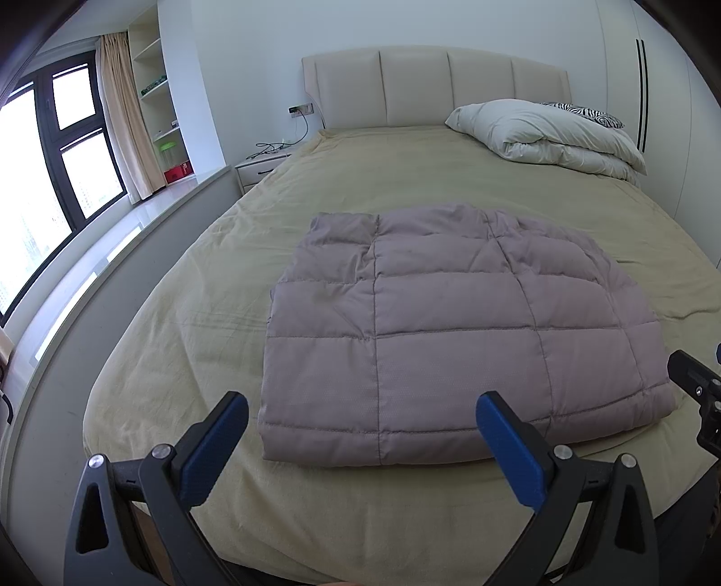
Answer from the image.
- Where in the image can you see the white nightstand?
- (259, 169)
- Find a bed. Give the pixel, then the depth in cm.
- (180, 361), 31.8 centimeters
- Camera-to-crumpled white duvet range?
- Roughly 68.6 centimeters
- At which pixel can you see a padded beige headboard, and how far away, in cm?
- (433, 86), 120.8 centimeters
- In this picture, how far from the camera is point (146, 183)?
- Roughly 169.1 centimeters
